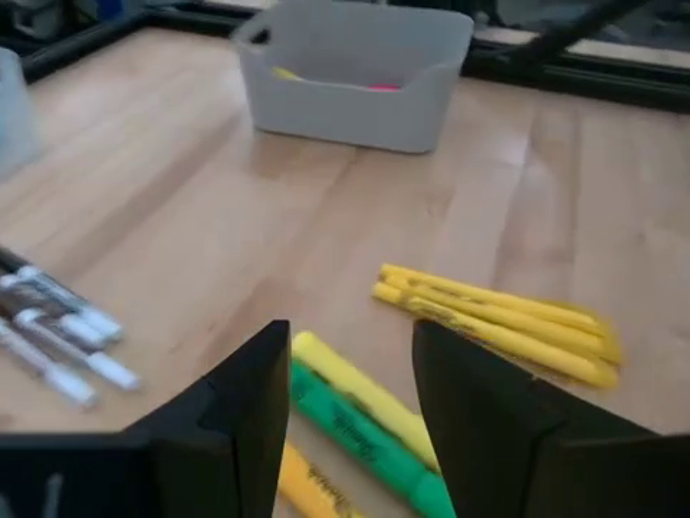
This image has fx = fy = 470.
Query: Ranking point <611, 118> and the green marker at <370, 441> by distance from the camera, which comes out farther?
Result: Point <611, 118>.
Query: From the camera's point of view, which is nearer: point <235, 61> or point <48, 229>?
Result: Point <48, 229>.
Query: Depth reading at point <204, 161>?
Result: 40.4 centimetres.
